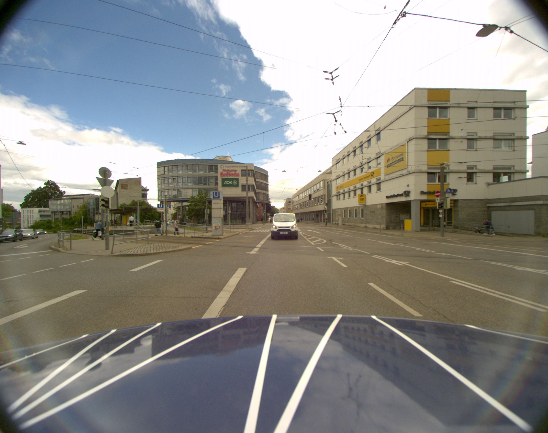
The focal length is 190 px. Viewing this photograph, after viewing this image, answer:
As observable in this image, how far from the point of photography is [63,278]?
227 inches

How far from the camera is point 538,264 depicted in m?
6.97

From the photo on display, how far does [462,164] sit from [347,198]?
17359 mm

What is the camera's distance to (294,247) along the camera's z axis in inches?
426

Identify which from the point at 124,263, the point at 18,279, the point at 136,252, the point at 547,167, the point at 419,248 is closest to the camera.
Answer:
the point at 18,279

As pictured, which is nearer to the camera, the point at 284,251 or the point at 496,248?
the point at 284,251

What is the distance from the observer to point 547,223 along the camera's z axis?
16.6m

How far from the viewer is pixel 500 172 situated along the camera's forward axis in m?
20.3

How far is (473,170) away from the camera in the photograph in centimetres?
2020

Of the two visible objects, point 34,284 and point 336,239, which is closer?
point 34,284

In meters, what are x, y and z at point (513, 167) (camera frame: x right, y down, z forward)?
(25.51, -5.44, 20.57)

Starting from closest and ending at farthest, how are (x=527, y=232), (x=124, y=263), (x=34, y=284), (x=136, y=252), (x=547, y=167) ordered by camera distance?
(x=34, y=284) < (x=124, y=263) < (x=136, y=252) < (x=527, y=232) < (x=547, y=167)

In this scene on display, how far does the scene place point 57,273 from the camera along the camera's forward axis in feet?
20.6

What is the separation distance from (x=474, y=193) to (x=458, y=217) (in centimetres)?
288

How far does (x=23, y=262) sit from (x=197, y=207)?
37.3 meters

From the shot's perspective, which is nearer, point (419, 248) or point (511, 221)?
point (419, 248)

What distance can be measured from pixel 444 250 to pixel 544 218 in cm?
1620

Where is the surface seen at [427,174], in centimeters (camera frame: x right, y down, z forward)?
(1575, -459, 1993)

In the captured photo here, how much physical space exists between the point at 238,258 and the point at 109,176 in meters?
8.65

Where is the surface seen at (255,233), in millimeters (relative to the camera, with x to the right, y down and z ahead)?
(-2142, 1629, 20790)

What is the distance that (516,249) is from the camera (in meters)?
10.3

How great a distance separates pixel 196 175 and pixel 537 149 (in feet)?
220

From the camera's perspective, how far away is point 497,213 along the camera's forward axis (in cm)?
1971
